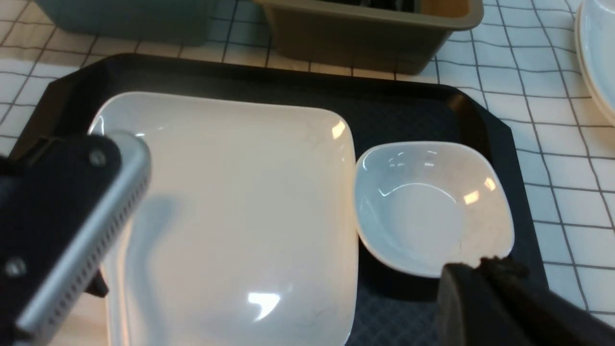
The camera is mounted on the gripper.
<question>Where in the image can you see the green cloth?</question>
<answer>I don't see a green cloth.</answer>
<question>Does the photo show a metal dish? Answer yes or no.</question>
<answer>no</answer>
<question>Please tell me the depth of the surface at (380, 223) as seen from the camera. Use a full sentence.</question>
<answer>From where the picture was taken, the surface at (380, 223) is about 0.366 m away.</answer>
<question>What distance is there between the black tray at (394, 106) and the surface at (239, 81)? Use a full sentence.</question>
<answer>Going straight from the black tray at (394, 106) to the surface at (239, 81) covers 0.168 m.</answer>
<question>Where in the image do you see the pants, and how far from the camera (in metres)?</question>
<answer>I can't find the pants in this picture.</answer>
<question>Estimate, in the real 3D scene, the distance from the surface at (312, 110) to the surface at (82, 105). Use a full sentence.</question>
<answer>As the crow flies, the surface at (312, 110) to the surface at (82, 105) is 0.218 m.</answer>
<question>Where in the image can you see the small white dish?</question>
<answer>(423, 212)</answer>
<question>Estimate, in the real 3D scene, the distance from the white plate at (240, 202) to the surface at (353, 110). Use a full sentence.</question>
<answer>The segment joining the white plate at (240, 202) and the surface at (353, 110) has a length of 0.159 m.</answer>
